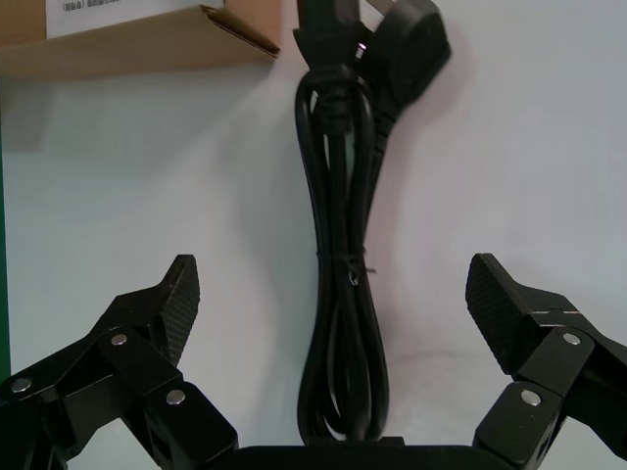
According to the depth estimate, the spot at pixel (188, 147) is 24.1 centimeters from the camera.
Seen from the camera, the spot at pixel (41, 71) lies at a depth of 25.5 centimeters.
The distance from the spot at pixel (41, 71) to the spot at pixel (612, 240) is 31.2 centimeters.
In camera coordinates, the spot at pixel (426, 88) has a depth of 17.8 centimeters.
